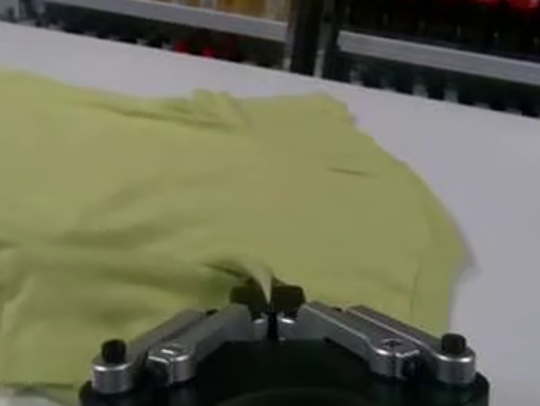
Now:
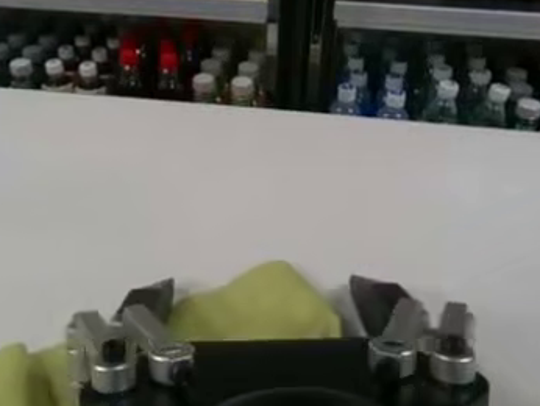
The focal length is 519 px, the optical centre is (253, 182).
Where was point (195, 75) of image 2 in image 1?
hidden
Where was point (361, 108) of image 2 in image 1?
hidden
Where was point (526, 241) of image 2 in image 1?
[388, 136]
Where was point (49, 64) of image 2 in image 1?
hidden
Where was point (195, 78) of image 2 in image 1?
hidden
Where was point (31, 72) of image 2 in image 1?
hidden
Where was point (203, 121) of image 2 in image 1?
[229, 71]
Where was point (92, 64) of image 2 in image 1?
hidden
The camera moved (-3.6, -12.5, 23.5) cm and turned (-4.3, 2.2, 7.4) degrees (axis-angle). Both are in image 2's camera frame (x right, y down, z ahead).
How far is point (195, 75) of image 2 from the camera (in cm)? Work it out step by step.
Same point in image 1: hidden, so can't triangulate
Estimated depth ≈ 93.5 cm
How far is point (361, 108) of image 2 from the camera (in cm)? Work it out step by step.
Same point in image 1: hidden, so can't triangulate
Estimated depth ≈ 91.1 cm
